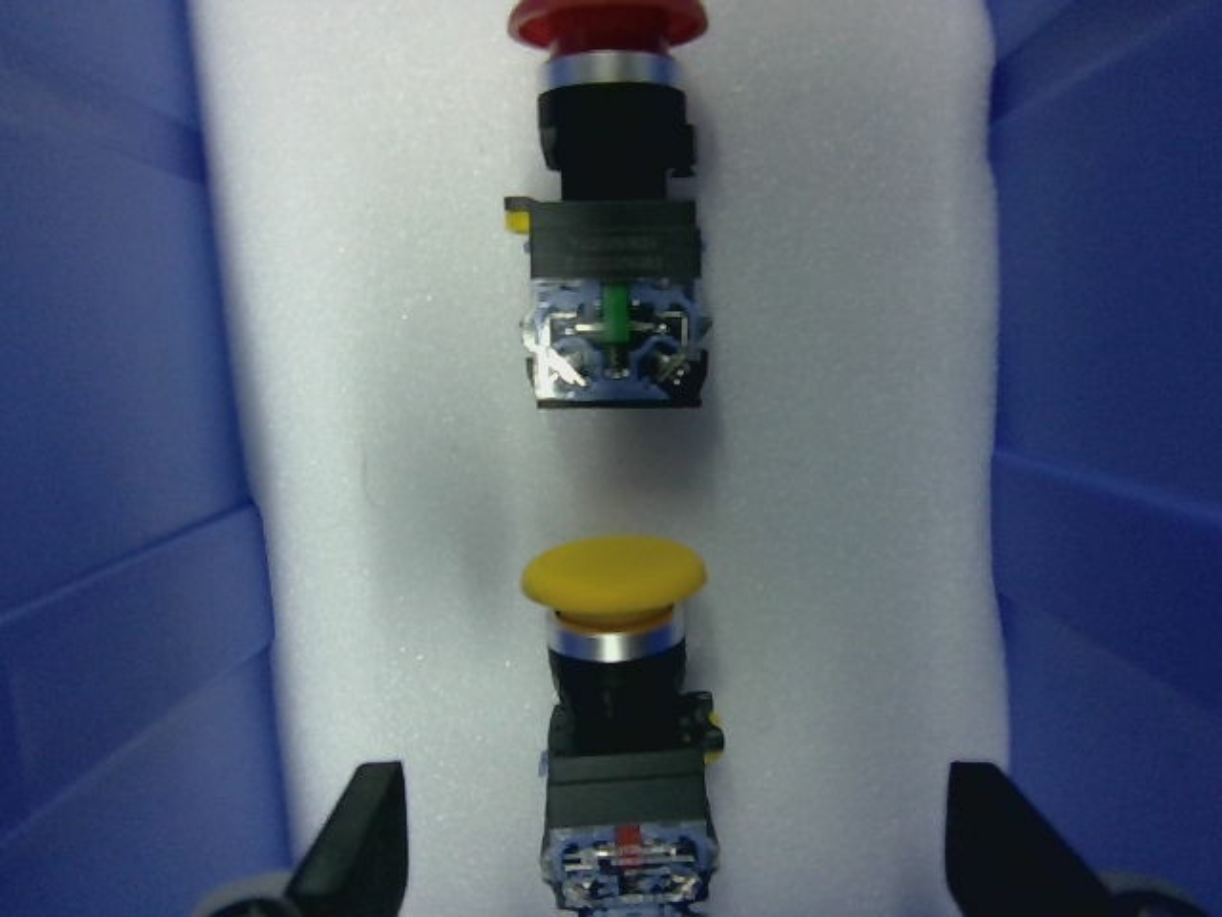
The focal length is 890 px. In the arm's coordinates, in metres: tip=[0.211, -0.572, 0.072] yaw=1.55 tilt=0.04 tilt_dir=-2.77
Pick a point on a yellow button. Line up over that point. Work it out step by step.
Yellow button: at (621, 581)
Going straight down, the gripper lands at: (678, 730)
Offset right in the image ≈ -0.012 m
Offset up in the image ≈ 0.032 m
Image right, in the arm's axes = (cos(yaw), sin(yaw)) = (cos(1.55), sin(1.55)) = (0.021, 1.000)
Image up, in the arm's axes = (-sin(yaw), cos(yaw)) = (-1.000, 0.021)
Move = offset right × image right + offset up × image up = -0.012 × (0.021, 1.000) + 0.032 × (-1.000, 0.021) = (-0.032, -0.011) m
New position = tip + move = (0.211, -0.572) + (-0.032, -0.011) = (0.179, -0.583) m
Distance to move = √((-0.032)² + (-0.011)²) = 0.034 m
Lined up already (within 0.02 m)? 0.034 ≥ 0.02, so no
